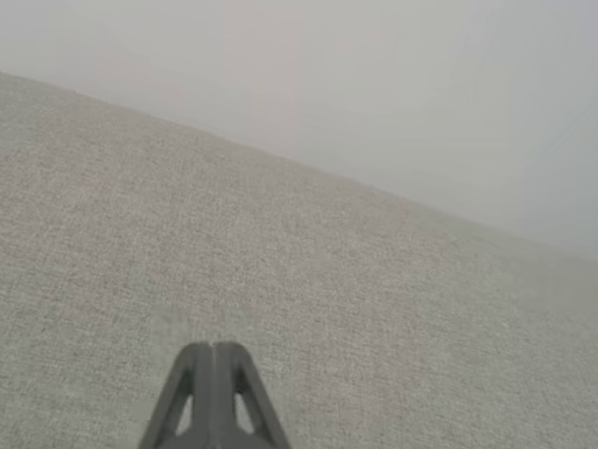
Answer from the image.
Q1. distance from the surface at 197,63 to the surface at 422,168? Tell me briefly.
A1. Around 28.0 cm, point to point.

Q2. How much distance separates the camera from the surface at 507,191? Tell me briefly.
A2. It's about 71.5 cm away.

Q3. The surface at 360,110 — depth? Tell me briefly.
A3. 65.9 cm, roughly.

